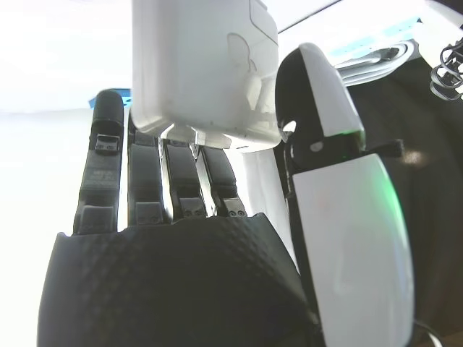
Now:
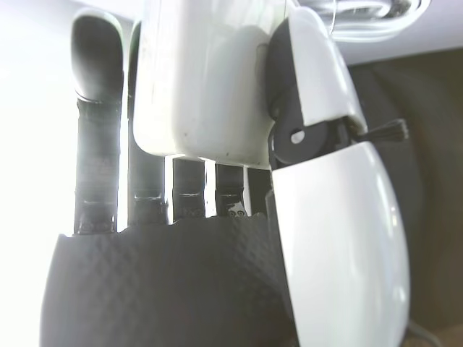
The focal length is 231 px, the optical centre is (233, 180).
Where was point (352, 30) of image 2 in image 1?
[350, 79]
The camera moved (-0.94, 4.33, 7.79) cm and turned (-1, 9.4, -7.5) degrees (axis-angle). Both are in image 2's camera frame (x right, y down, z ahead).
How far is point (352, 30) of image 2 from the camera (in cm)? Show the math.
In image 1: (350, 79)
Lens distortion: too large to triangulate
Depth ≈ 24.9 cm
